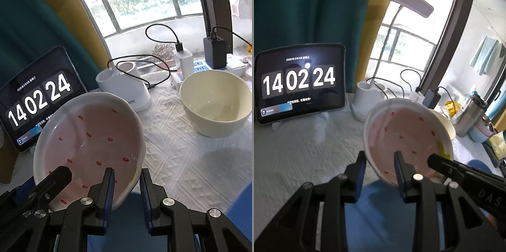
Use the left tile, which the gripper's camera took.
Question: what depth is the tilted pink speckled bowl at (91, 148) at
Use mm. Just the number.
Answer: 177

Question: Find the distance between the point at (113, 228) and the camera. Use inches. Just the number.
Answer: 6.9

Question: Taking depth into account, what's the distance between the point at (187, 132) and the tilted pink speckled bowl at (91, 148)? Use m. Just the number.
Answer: 0.159

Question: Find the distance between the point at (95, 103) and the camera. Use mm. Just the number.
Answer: 159

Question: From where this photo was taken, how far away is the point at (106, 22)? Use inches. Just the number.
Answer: 58.7

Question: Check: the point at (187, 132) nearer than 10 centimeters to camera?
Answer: No

